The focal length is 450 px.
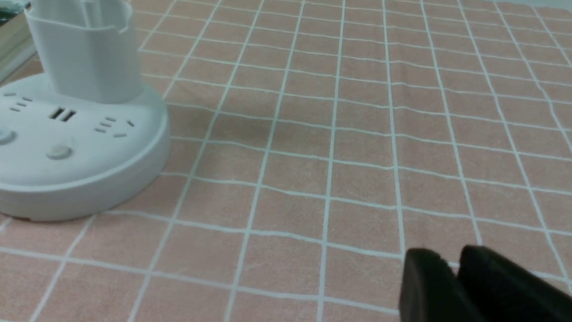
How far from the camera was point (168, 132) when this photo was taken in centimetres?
32.0

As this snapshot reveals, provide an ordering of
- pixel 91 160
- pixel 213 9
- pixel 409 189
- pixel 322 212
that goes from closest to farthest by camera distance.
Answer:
pixel 91 160 < pixel 322 212 < pixel 409 189 < pixel 213 9

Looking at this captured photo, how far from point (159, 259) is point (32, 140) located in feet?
0.366

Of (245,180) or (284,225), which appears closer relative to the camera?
(284,225)

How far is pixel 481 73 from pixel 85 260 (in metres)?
0.394

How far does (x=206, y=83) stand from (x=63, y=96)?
0.121 m

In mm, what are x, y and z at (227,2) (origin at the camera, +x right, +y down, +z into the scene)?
(-69, -186, 526)

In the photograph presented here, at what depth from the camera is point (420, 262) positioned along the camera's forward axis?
10.0cm

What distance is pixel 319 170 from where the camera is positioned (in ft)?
1.077

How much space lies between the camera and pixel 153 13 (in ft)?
1.598

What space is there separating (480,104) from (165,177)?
0.938 ft

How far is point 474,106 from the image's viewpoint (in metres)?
0.407

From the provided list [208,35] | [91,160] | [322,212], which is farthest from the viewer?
[208,35]

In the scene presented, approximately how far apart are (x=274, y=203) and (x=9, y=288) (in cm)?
15.8

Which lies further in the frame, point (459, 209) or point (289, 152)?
point (289, 152)

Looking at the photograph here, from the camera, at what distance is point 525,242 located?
29.4 centimetres

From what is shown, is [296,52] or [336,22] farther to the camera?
[336,22]

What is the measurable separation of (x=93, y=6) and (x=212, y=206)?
0.154m

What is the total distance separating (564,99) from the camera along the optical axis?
42.9cm

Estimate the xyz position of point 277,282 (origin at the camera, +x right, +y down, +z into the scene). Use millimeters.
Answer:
(-5, 70, 257)

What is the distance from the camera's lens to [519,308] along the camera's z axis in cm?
8.1

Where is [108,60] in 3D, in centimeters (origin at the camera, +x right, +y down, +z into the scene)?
(-11.6, -6.6, 29.3)

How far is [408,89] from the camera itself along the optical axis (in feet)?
1.374
